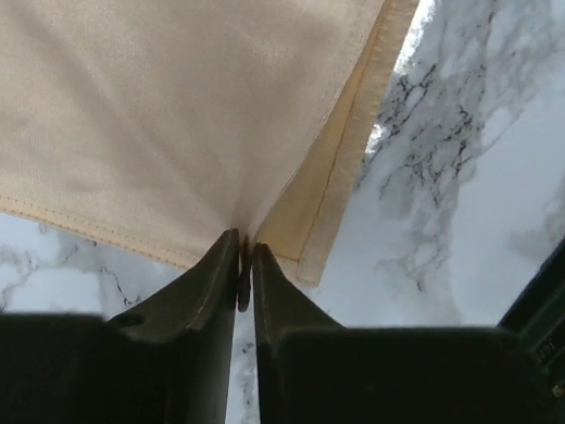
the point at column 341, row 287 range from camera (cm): 18
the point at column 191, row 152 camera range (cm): 15
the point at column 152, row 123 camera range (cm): 14
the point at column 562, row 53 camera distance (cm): 13
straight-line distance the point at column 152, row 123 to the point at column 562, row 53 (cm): 13
